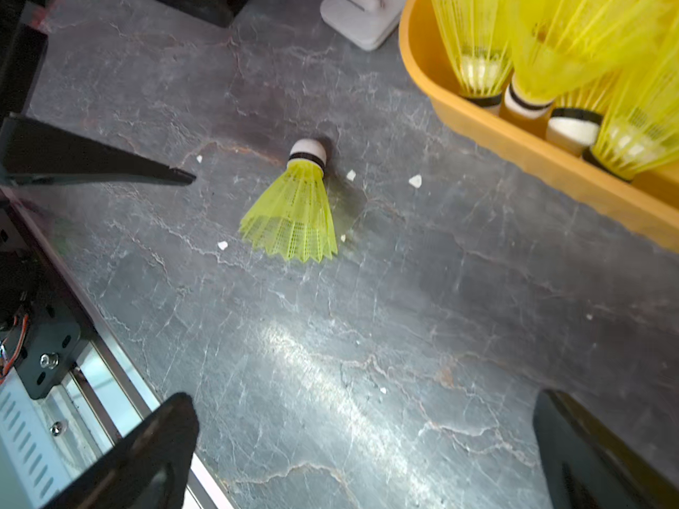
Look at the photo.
How much do the fingers need to go left or right to get in line with the shuttlecock at pixel (297, 203)? Round it.
=> Left 4 centimetres.
What's the range from the camera to the shuttlecock at pixel (297, 203)? Round it.
=> 22 centimetres.
